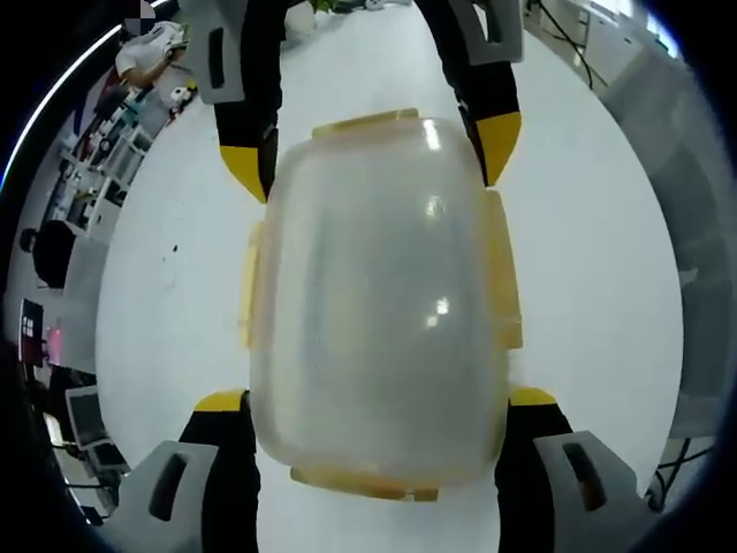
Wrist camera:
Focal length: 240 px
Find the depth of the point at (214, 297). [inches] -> It's roughly 7.9 inches from the lens.
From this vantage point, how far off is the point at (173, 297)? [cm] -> I'd estimate 22.3 centimeters.
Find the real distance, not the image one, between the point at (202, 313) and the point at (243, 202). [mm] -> Straight line: 124 millimeters.
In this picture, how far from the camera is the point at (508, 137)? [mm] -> That's 80 millimeters.
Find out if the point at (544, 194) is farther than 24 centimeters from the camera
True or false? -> false
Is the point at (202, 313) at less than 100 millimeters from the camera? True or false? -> false
